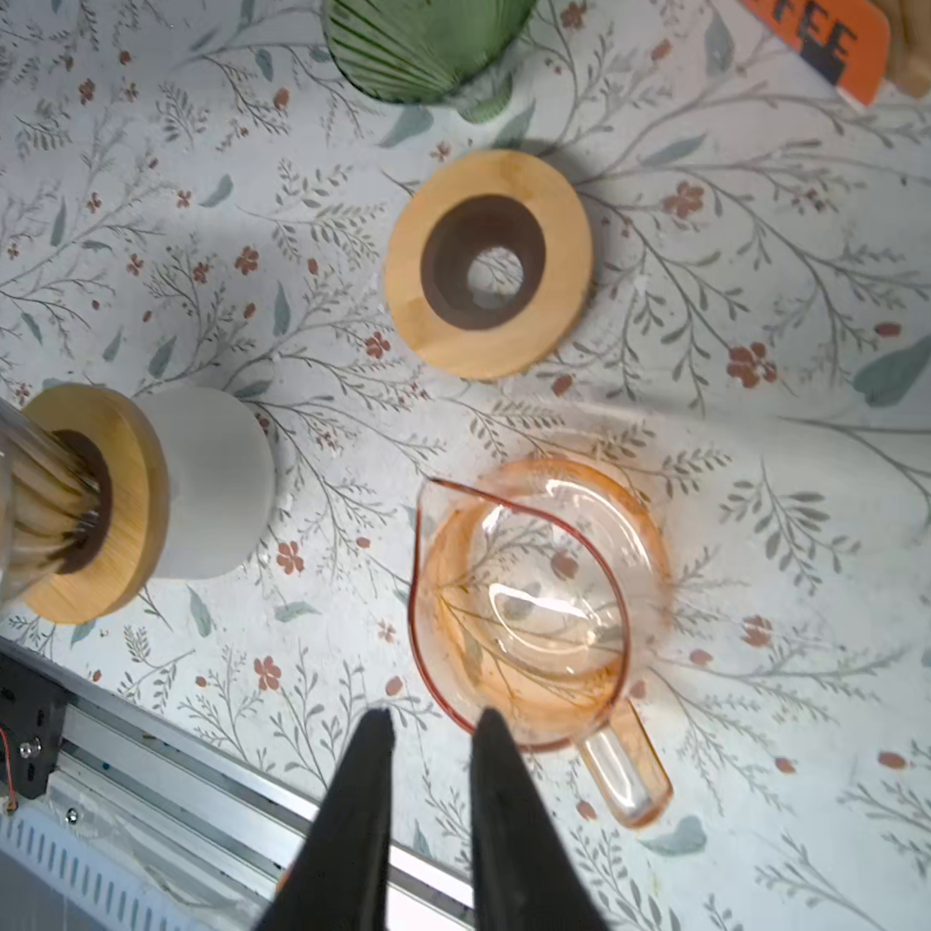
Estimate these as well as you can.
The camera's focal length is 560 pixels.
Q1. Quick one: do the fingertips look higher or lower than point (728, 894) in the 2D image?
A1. higher

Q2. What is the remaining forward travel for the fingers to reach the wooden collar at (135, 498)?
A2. 13.4 cm

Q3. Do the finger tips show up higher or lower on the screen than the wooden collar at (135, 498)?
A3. lower

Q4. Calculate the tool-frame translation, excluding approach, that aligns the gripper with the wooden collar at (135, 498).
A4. left: 12.1 cm; down: 4.4 cm

